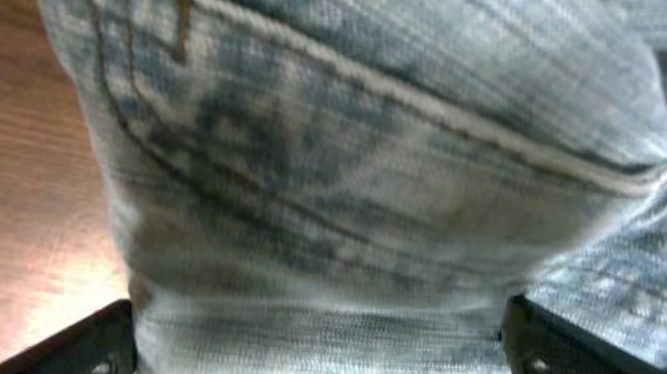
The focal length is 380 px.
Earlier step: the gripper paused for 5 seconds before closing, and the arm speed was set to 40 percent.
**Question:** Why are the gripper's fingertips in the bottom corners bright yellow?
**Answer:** They aren't yellow; the fingertips in the bottom corners are black.

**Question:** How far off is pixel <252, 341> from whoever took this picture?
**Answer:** Approx. 9.3 centimetres

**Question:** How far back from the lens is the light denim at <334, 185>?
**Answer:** Approx. 9.0 centimetres

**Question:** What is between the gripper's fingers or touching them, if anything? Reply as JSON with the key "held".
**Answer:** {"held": "faded blue denim"}

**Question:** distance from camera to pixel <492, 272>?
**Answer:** Approx. 10.0 centimetres

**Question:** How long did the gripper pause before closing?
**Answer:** 5 seconds

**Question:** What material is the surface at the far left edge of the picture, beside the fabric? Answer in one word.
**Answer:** Wood

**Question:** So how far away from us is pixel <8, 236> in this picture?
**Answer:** Approx. 9.6 centimetres

